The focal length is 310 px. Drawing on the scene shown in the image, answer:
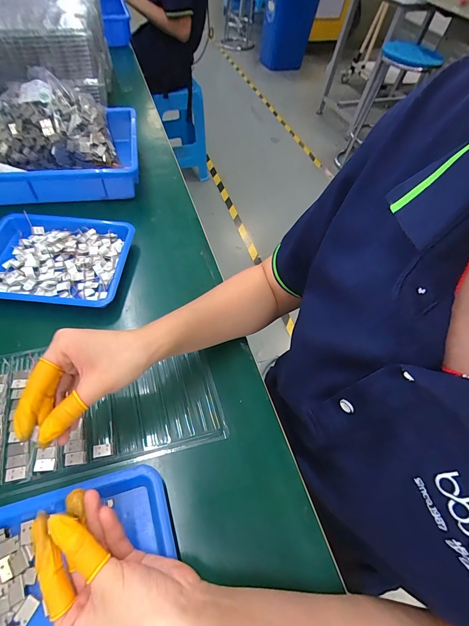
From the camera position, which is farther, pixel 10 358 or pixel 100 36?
pixel 100 36

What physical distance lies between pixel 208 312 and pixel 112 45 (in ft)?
3.814

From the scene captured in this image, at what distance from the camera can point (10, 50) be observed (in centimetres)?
61.1

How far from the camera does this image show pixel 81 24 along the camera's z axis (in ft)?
2.056

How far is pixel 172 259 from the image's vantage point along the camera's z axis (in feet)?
1.601

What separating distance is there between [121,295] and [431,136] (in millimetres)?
371

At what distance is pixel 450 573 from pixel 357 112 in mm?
2782

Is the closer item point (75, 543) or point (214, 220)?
point (75, 543)

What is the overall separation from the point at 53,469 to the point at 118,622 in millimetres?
156

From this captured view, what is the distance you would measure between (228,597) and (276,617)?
35 millimetres

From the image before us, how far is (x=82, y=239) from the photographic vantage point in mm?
471

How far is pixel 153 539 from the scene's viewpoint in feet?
0.874

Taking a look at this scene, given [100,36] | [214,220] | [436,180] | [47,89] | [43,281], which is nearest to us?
[436,180]

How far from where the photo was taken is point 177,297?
45.4cm

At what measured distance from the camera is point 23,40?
0.603 m

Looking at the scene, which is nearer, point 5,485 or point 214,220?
point 5,485

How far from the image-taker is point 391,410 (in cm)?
20.0

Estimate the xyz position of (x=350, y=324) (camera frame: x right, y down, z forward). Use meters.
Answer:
(0.084, 0.010, 0.237)

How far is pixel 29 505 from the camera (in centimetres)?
24.9

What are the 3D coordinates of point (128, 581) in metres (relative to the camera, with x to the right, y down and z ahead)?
(-0.072, 0.180, 0.188)

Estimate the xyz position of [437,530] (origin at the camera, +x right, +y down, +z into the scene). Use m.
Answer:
(0.113, 0.124, 0.180)

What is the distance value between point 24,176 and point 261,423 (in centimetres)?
52.6

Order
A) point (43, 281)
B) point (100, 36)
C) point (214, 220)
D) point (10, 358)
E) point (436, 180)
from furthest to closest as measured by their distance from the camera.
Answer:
point (214, 220), point (100, 36), point (43, 281), point (10, 358), point (436, 180)
